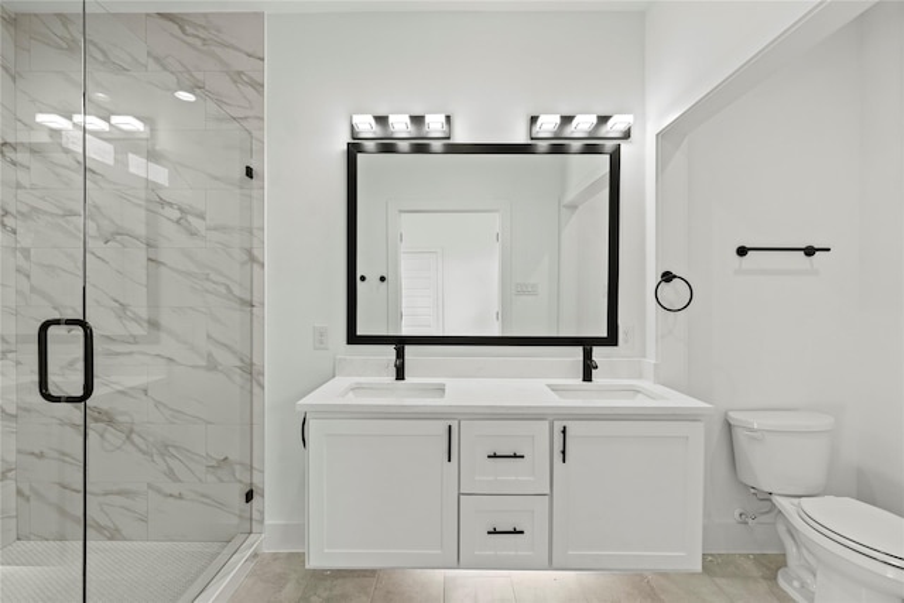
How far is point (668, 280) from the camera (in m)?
2.32
